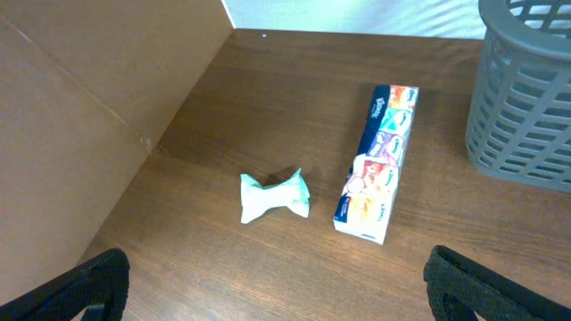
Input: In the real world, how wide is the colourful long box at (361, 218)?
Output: 6.7 cm
